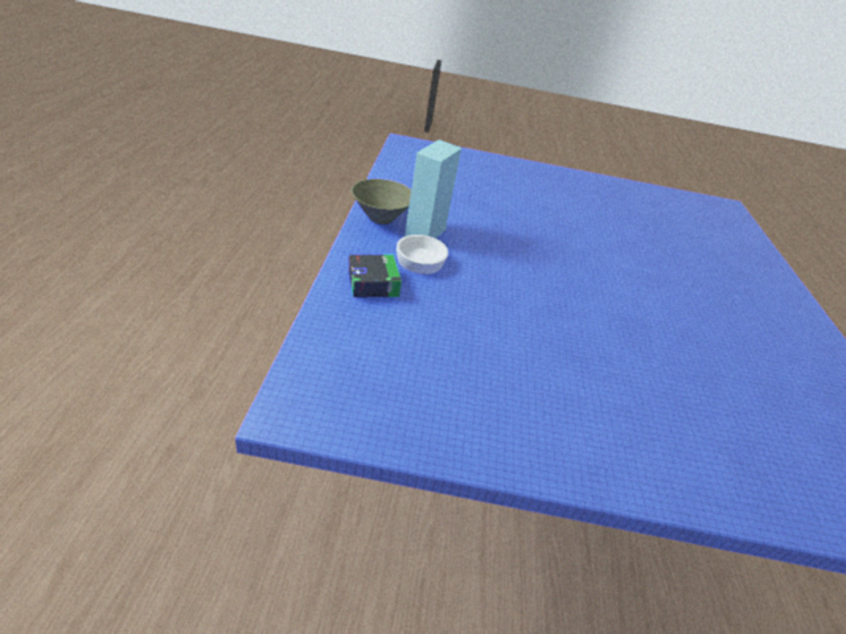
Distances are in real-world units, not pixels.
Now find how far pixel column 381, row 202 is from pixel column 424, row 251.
~160 mm
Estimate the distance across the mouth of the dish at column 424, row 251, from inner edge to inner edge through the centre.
~79 mm
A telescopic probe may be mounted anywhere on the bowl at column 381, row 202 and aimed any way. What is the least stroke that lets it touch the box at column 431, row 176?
~10 mm
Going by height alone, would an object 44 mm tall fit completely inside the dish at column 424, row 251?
nope
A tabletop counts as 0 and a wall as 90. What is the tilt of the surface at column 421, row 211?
~90°
